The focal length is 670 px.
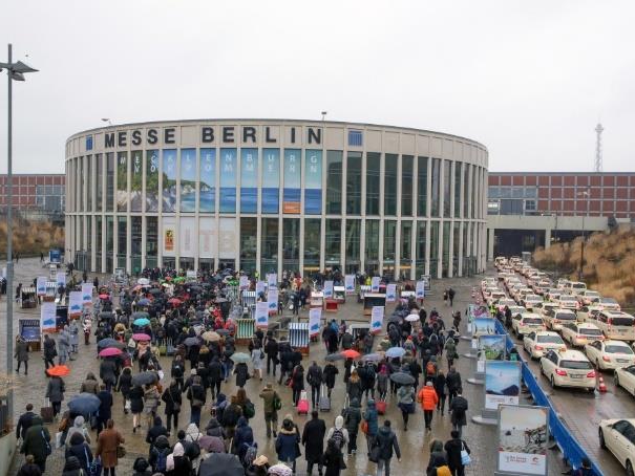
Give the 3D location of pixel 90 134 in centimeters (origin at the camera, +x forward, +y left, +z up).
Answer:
(6391, 2179, 994)

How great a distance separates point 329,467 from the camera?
1221 cm

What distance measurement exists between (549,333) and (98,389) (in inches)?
664

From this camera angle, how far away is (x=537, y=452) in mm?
13101

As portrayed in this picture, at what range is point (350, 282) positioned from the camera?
144 feet

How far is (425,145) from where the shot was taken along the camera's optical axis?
61.3 m

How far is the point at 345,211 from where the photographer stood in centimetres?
5771

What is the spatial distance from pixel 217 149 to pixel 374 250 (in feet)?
53.2

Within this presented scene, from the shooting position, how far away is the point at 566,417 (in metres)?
18.5

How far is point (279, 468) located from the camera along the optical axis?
10887mm

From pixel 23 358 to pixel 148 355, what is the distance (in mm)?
5171

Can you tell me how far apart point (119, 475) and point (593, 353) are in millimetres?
18192

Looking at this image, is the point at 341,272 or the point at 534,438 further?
the point at 341,272

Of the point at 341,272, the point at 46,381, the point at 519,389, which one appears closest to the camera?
the point at 519,389

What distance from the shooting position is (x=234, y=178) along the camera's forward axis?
188ft

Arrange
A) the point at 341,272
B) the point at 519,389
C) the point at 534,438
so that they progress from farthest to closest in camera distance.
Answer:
the point at 341,272, the point at 519,389, the point at 534,438

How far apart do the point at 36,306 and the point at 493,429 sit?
30.2 metres

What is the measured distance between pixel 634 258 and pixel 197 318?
149ft

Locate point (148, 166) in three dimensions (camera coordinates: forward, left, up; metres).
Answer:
(59.48, 15.09, 6.42)

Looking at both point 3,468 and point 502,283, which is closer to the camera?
point 3,468

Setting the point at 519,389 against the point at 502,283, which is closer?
the point at 519,389

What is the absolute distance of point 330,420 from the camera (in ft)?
57.2

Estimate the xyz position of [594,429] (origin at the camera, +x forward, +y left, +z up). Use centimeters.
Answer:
(1746, -718, -497)
